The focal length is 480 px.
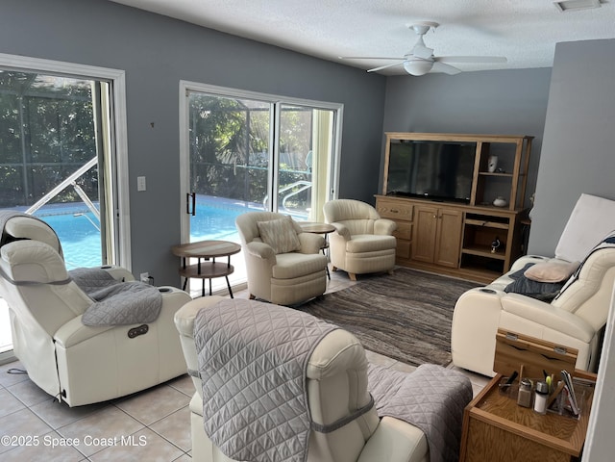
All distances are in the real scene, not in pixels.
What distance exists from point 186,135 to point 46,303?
87.3 inches

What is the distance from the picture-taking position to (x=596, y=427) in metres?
0.89

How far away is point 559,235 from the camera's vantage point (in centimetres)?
472

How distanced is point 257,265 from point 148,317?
168 centimetres

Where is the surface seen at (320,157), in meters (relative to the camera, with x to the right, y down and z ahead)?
(0.17, -0.95, 6.19)

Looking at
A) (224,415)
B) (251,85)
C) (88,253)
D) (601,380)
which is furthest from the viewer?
(251,85)

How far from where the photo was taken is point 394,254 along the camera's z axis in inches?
227

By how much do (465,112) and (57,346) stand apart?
5.55 m

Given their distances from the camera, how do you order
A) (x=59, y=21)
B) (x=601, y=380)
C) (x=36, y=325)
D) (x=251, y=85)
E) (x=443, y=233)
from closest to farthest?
(x=601, y=380), (x=36, y=325), (x=59, y=21), (x=251, y=85), (x=443, y=233)

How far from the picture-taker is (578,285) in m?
2.89

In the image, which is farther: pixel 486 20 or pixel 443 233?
pixel 443 233

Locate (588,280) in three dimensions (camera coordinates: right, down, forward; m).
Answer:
(1.66, 0.29, 2.82)

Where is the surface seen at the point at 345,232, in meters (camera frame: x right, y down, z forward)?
(0.43, 0.02, 5.46)

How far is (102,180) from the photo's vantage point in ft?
12.9

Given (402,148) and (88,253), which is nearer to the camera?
(88,253)

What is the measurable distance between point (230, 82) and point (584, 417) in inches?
157

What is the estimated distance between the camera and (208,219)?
4898 millimetres

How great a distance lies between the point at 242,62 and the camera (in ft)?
15.6

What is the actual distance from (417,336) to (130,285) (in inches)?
91.9

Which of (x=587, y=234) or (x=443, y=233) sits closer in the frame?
(x=587, y=234)

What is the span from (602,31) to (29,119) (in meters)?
4.55

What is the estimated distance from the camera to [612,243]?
2840mm

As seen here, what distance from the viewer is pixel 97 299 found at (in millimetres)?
3006
